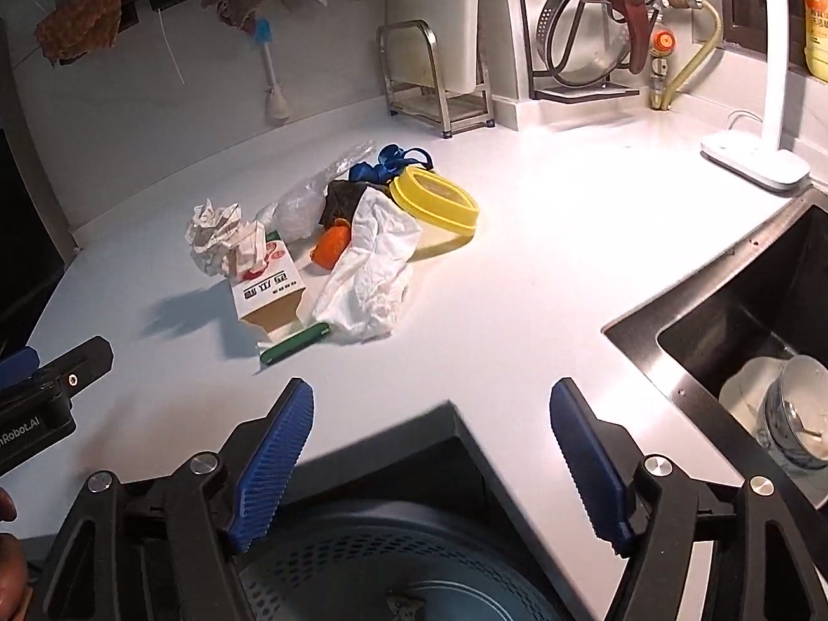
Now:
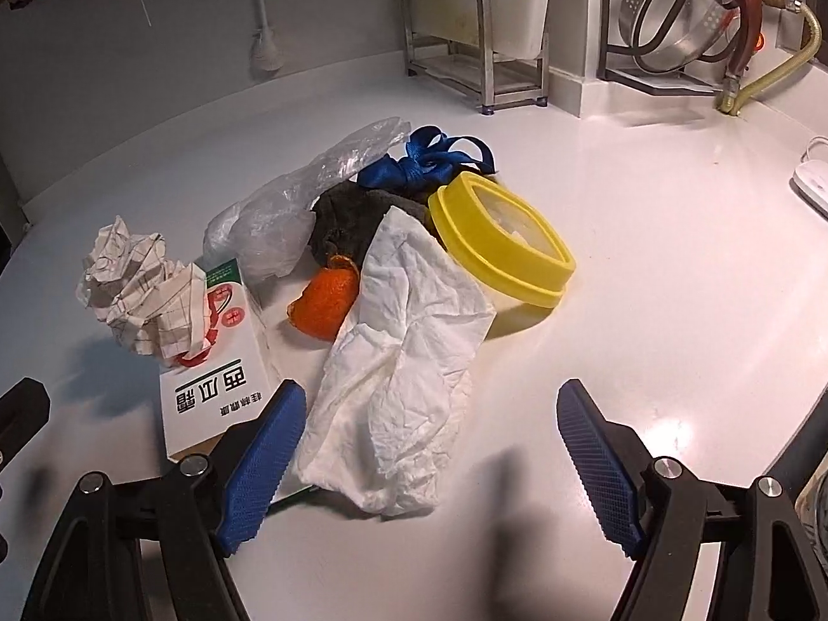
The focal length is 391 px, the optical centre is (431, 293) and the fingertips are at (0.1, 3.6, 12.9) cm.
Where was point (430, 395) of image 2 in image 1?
[386, 267]
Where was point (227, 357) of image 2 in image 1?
[276, 270]
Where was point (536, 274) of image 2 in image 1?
[452, 214]
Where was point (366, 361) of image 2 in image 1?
[354, 260]
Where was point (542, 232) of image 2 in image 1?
[458, 193]
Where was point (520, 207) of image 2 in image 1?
[445, 183]
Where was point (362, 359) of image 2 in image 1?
[351, 259]
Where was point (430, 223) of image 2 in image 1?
[389, 194]
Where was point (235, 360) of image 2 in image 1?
[280, 271]
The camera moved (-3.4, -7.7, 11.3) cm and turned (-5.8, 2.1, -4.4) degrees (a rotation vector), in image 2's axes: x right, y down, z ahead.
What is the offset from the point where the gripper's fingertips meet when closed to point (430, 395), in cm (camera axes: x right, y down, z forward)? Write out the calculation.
In image 1: (386, 267)
Lens distortion: small
Corrected for the turn = (386, 267) rotated by (5.8, -2.1, 4.4) degrees = (374, 223)
Disparity in y = 223 - 395 = -172 px
Pixels from centre = 223 - 293 = -70 px
Depth = (focal length · move down - pixels from centre · move ahead) / disparity = (391 · (-7.7) - (-70) · 11.3) / (-172) = (-3010.7 - (-791)) / (-172) = -2219.7 / (-172) = 12.9 cm
Right of the camera = (x - centre x) · depth / focal length = (430 - 431) · 12.9 / 391 = 0.0 cm
Down from the camera = (y - centre y) · depth / focal length = (395 - 293) · 12.9 / 391 = 3.4 cm
From the fingertips = (right, down, depth) - fingertips = (0.0, 3.4, 12.9) - (0.1, 3.6, 12.9) = (-0.1, -0.2, 0.0) cm
Between the fingers? yes
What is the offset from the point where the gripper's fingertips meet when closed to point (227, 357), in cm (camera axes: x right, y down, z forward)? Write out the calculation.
In image 1: (276, 270)
Lens distortion: too large to triangulate
Estimated depth ≈ 14.1 cm
Right of the camera ≈ -8.2 cm
Down from the camera ≈ 2.6 cm
From the fingertips = (right, down, depth) - fingertips = (-8.2, 2.6, 14.1) - (0.1, 3.6, 12.9) = (-8.3, -1.0, 1.2) cm
Between the fingers? no
